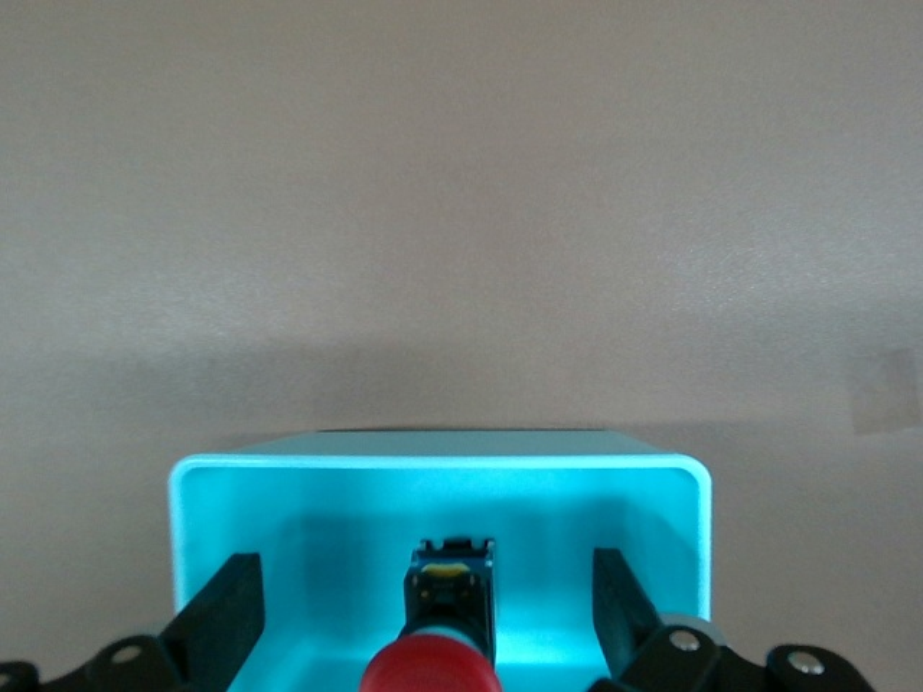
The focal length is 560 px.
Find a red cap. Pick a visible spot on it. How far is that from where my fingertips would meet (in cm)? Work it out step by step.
Where the fingertips would meet: at (430, 563), depth ≈ 16.4 cm
Red cap: at (421, 662), depth ≈ 13.8 cm
Forward = object depth - fingertip depth = 13.8 - 16.4 = -2.6 cm
Right of the fingertips ≈ -0.1 cm
Down from the fingertips ≈ 1.5 cm
Total distance = √(forward² + right² + down²) = √((-2.6)² + (-0.1)² + 1.5²) = 3.0 cm
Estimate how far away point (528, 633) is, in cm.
21.6
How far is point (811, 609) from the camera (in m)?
0.207
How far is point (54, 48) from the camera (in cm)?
21.8
